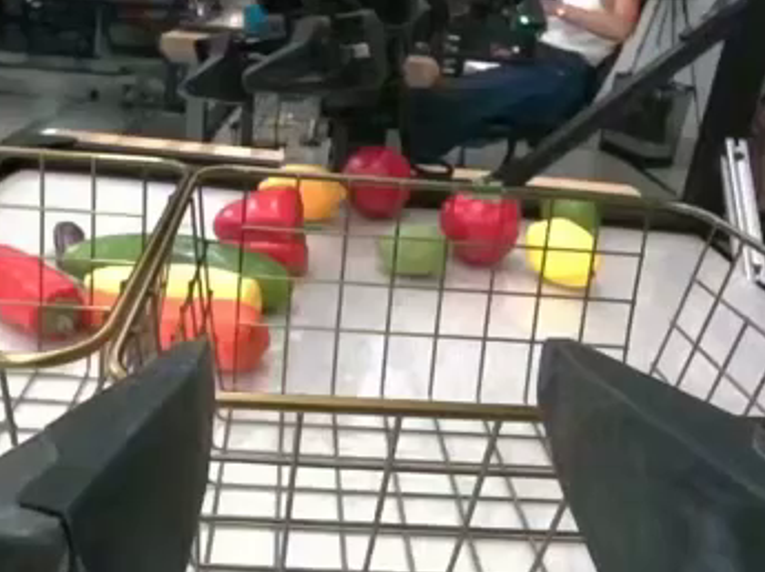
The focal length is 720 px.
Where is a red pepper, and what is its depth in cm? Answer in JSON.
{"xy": [29, 295], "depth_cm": 45.2}
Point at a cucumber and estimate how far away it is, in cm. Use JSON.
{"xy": [109, 251], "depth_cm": 51.8}
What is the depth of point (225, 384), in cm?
43.0
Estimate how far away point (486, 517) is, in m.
0.340
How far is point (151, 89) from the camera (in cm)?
461.4
